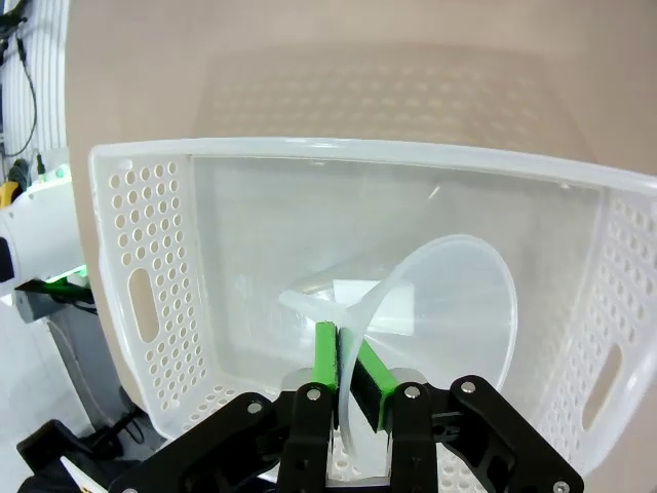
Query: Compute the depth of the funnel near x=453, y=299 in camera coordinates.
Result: roughly 21.2 cm
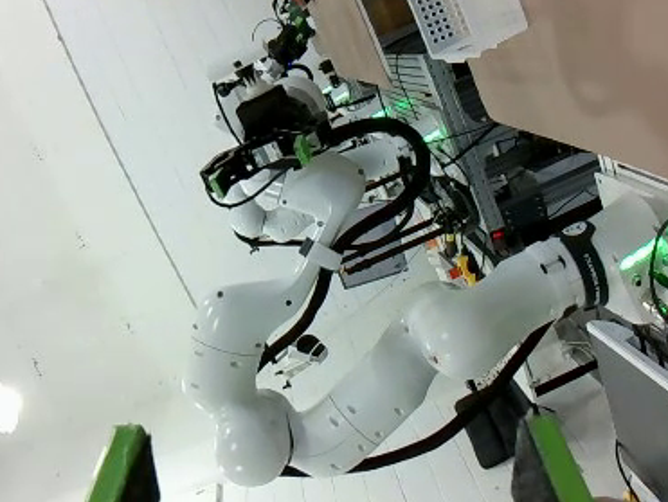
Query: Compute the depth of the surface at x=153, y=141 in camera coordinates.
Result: roughly 435.6 cm
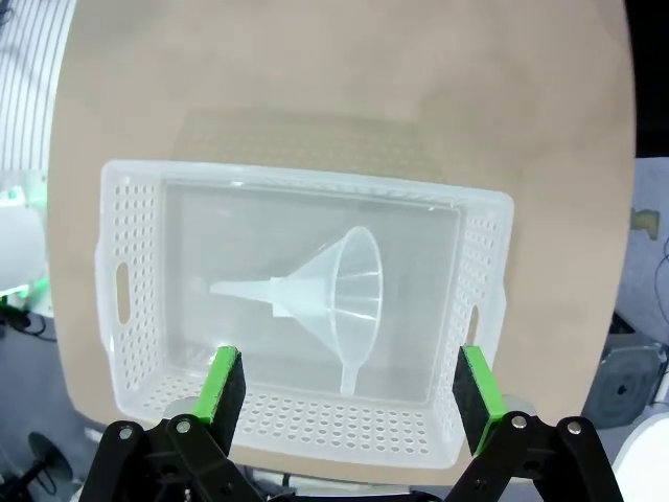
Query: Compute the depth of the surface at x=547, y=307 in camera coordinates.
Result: roughly 31.0 cm
